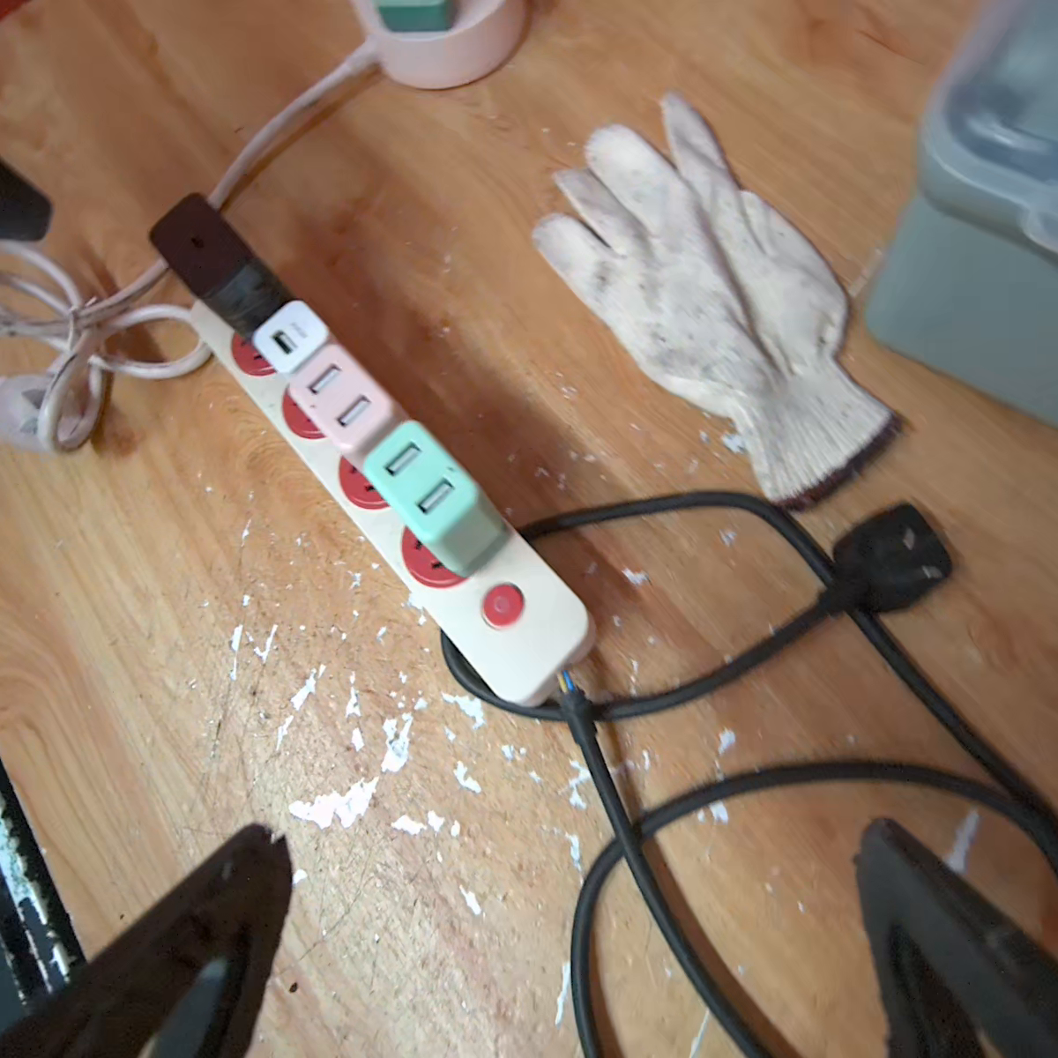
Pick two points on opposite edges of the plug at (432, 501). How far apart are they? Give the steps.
Real size ≈ 2.5 cm
Edge pixels: (407, 525), (465, 472)
Size in the image = √((465 − 407)² + (525 − 472)²) = 79 px
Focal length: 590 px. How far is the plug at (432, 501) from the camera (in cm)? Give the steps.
Depth = focal length × real size / size in the image = 590 × 2.5 / 79 = 18.7 cm
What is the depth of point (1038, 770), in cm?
22.7
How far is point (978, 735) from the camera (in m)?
0.23
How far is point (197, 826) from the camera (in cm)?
25.3
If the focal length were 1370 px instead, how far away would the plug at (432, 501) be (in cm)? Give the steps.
Depth = focal length × real size / size in the image = 1370 × 2.5 / 79 = 43.4 cm
